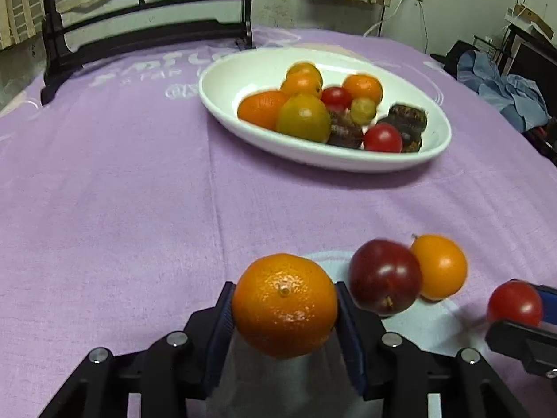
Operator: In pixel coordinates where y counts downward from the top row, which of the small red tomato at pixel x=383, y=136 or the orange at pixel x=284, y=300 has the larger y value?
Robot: The orange.
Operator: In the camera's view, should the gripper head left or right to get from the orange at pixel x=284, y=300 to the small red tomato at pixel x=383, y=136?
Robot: Right.
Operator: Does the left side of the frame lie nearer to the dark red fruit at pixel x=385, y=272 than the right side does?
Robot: No.
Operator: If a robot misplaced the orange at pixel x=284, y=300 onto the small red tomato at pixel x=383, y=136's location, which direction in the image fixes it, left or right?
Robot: Left.
